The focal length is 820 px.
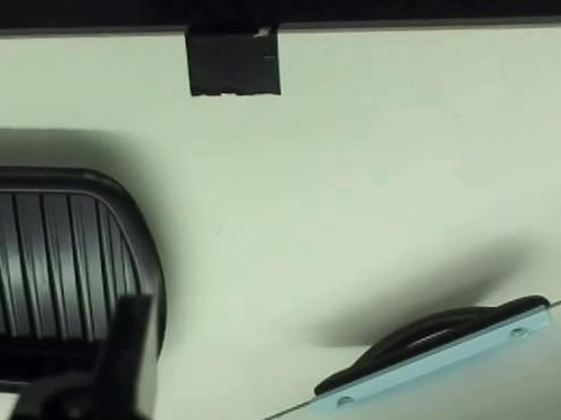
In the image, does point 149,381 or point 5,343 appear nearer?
point 149,381

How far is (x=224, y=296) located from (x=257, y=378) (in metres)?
0.061

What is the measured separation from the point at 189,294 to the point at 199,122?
111mm

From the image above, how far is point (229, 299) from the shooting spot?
50.3 cm

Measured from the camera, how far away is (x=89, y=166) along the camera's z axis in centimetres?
48.1

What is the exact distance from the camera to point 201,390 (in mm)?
533

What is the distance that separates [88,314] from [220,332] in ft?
0.286

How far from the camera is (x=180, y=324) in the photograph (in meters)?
0.515

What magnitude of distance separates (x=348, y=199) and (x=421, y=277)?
2.46 inches

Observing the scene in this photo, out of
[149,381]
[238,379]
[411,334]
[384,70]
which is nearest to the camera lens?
[149,381]

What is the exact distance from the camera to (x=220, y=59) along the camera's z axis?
44.5cm

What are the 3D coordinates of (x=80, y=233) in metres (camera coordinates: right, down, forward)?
(-0.124, 0.015, 0.499)

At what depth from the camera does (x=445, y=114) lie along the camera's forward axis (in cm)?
43.9

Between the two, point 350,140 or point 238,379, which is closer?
point 350,140

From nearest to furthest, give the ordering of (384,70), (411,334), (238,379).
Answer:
(384,70) < (411,334) < (238,379)

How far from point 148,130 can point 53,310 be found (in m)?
0.145

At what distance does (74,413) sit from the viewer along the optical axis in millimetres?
111

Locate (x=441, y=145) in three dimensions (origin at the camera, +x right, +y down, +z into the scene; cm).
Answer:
(8.4, -3.4, 44.5)

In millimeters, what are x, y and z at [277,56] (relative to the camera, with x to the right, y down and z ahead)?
(-2, -82, 440)

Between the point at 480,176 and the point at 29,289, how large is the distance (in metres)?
0.286

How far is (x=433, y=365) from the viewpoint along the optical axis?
0.458 m

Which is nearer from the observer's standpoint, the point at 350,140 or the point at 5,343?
the point at 350,140

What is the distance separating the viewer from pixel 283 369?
1.697 ft
